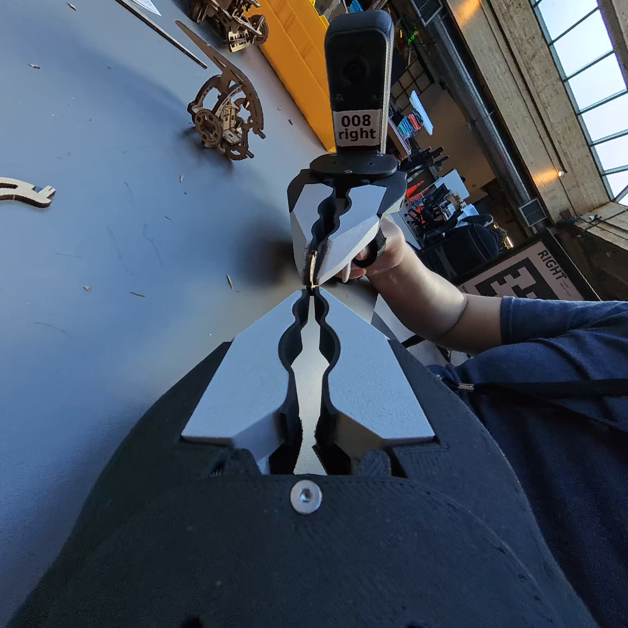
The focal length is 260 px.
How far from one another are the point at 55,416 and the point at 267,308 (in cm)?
11.8

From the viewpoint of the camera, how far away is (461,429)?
0.07 m

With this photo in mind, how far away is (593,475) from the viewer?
0.694 ft

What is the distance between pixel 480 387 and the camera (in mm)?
303

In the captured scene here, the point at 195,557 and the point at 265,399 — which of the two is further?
the point at 265,399

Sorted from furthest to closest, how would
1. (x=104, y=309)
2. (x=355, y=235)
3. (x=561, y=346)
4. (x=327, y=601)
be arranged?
(x=561, y=346)
(x=355, y=235)
(x=104, y=309)
(x=327, y=601)

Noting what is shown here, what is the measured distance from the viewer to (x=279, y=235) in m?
0.24

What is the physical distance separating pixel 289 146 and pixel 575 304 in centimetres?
43.5

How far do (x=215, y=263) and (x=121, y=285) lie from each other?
58 mm

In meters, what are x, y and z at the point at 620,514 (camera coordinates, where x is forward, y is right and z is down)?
(0.191, 0.223, 0.145)

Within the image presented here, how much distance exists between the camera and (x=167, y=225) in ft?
0.50

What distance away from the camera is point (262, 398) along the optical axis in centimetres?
7.4

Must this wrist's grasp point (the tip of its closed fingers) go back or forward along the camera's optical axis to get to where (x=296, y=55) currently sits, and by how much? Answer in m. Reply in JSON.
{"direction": "forward", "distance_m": 0.285}

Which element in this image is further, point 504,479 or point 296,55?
point 296,55

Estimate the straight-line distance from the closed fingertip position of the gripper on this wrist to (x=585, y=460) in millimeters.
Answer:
274

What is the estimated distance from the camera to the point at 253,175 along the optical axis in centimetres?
25.0

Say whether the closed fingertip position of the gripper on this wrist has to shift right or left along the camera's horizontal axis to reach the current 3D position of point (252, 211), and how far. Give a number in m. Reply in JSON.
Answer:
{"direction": "left", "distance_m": 0.051}

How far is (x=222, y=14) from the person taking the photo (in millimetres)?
306

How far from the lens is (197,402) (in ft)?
0.24

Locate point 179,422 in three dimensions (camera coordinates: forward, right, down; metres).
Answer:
(0.068, -0.035, 0.028)

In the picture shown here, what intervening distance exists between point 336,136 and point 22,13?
0.650ft

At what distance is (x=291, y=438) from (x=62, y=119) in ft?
0.67

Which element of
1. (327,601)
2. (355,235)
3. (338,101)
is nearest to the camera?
(327,601)

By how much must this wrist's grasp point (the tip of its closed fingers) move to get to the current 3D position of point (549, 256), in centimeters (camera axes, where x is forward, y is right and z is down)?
(56.8, 64.5, -14.4)

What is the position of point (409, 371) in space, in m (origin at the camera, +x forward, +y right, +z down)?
(0.082, 0.030, 0.018)

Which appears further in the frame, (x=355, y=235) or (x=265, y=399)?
(x=355, y=235)
